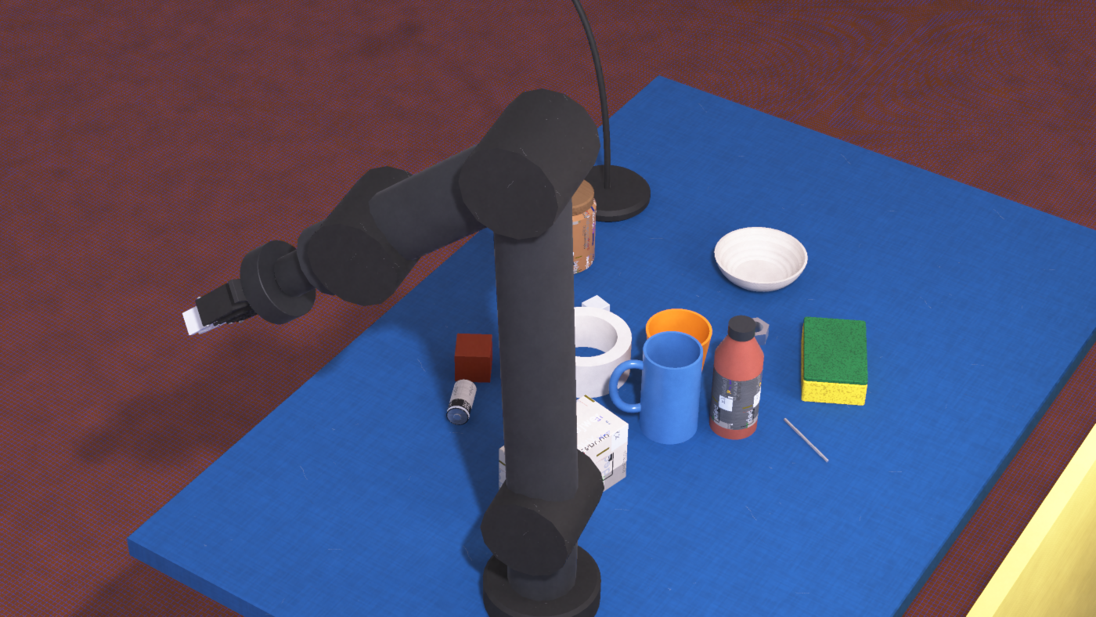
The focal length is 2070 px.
Input: Say the depth of the mug at [665, 387]. In centimeters, please. Format: JSON
Output: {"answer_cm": 227}
Input: Tell me how far into the scene pixel [778, 234] sits, measured from the camera. In centimeters, please. Format: JSON
Output: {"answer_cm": 258}
Input: between pixel [594, 113] and the sponge at [834, 361] which is further from camera
Format: JSON
Output: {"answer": "pixel [594, 113]"}
Input: Which would the camera see as farther away: the block at [474, 357] or pixel [177, 256]? Format: JSON
Output: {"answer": "pixel [177, 256]"}
Input: What's the camera depth reading for pixel [950, 157]? In centimeters, please. Format: JSON
Output: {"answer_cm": 421}
Input: Where along the depth axis is pixel [582, 190], counting from the camera? In centimeters, please. Format: JSON
Output: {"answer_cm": 252}
